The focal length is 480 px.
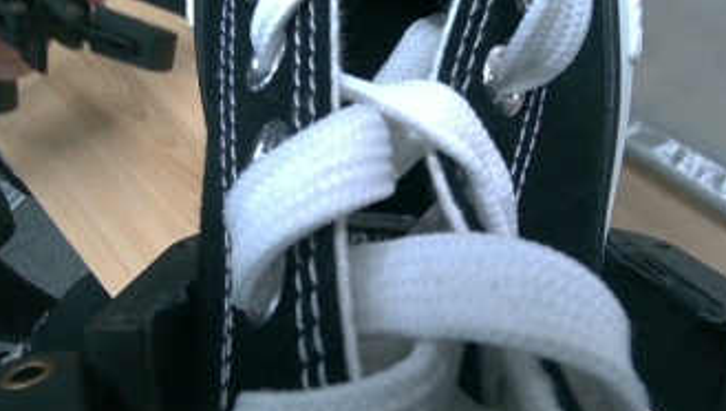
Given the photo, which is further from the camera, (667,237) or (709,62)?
(709,62)

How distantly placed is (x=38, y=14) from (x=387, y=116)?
24.6cm

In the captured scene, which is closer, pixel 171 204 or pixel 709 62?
pixel 709 62

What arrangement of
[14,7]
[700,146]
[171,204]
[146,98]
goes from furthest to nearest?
1. [146,98]
2. [171,204]
3. [700,146]
4. [14,7]

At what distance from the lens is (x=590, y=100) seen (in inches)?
2.84

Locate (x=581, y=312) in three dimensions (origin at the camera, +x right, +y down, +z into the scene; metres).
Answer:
(0.025, 0.012, 0.053)

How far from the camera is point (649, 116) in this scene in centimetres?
26.1

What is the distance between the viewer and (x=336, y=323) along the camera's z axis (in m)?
0.053

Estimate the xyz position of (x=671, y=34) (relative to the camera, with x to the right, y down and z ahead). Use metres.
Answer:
(0.178, -0.098, 0.274)

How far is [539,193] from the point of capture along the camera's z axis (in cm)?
7.3

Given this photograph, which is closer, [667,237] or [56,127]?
[667,237]

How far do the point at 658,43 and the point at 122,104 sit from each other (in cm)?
36.6

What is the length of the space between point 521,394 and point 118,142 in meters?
0.370

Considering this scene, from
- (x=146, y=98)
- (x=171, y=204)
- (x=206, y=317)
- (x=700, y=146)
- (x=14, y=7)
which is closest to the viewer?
(x=206, y=317)

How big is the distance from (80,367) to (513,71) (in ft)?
0.228

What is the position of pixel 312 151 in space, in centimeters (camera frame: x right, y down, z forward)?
(-0.6, -0.6, 5.6)

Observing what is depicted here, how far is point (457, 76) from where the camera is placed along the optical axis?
6.6 centimetres

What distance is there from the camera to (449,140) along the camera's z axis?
0.194 ft

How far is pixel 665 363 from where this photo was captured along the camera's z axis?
0.073m

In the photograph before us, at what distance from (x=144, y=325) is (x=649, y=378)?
7.7 centimetres

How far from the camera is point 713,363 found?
6.5 cm

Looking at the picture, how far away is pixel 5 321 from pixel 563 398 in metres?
0.597

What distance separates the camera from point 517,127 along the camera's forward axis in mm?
71
